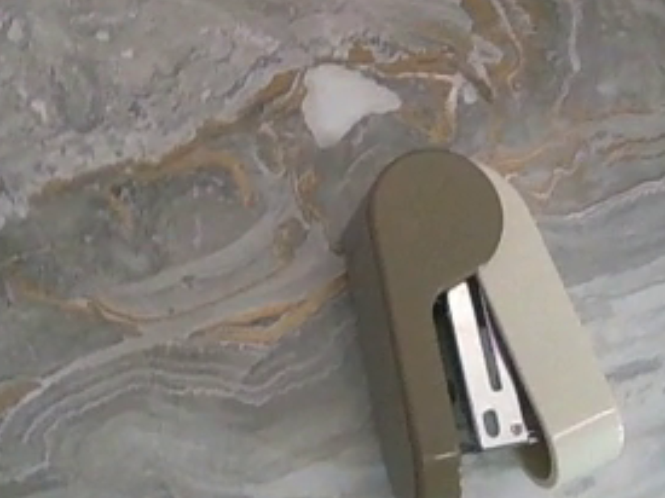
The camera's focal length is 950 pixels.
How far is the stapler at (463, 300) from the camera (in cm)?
17.4
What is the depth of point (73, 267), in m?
0.19
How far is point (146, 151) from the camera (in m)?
0.20
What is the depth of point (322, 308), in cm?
19.5
